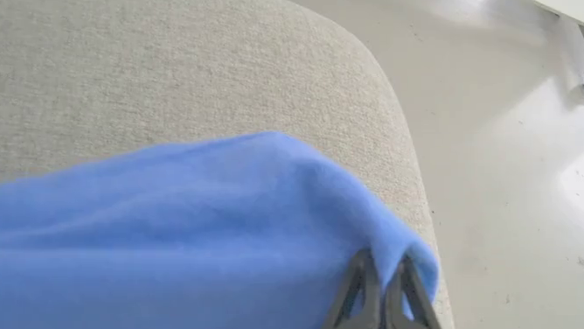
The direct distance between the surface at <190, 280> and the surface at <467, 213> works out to 70 centimetres.
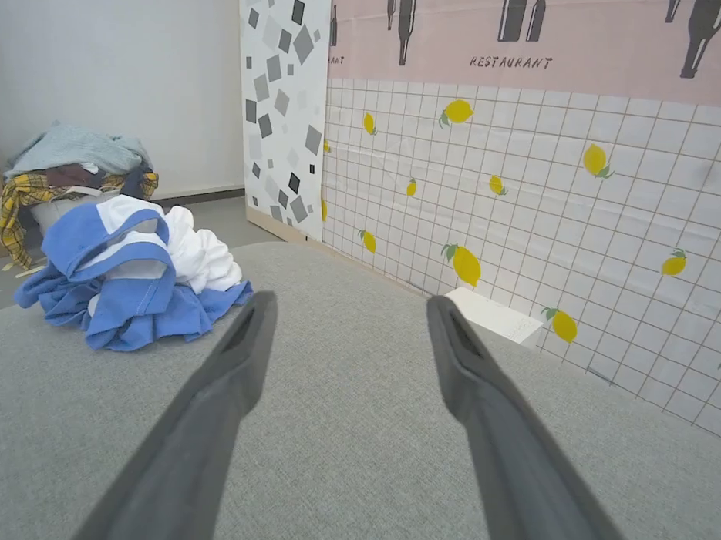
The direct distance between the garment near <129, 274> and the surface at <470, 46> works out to 82 centimetres.
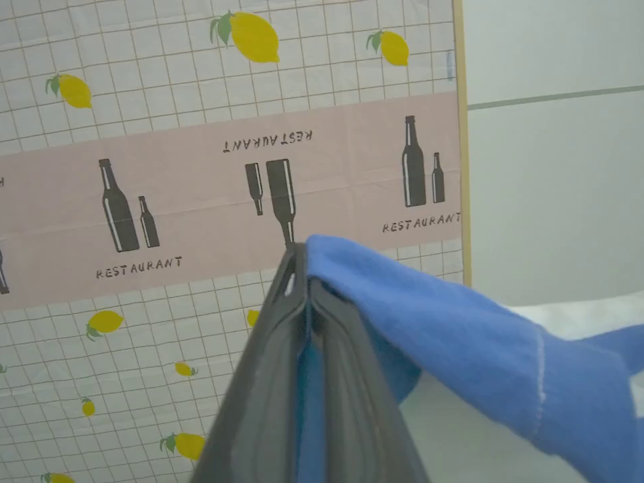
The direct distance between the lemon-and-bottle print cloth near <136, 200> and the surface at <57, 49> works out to 29 centimetres.
